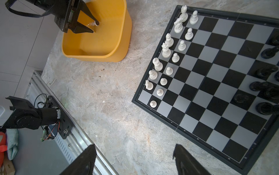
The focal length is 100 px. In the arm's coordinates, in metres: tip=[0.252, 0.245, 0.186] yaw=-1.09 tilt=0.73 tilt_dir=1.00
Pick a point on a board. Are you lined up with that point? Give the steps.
Board: at (211, 84)
Going straight down, the gripper lands at: (161, 125)
Gap right in the picture ≈ 0.108 m
Gap up in the picture ≈ 0.082 m
Picture right, in the arm's axes = (cos(yaw), sin(yaw)) = (cos(-1.09), sin(-1.09)) = (0.462, -0.887)
Picture up, in the arm's axes = (-sin(yaw), cos(yaw)) = (0.887, 0.462)
Move = gap right · picture right + gap up · picture up = 0.108 · (0.462, -0.887) + 0.082 · (0.887, 0.462) = (0.123, -0.058) m
Target = tip + move = (0.252, 0.245) + (0.123, -0.058) = (0.375, 0.187) m
Length of the move = √(0.123² + (-0.058)²) = 0.136 m
Lined up (within 0.02 m)? 0.136 ≥ 0.02, so no
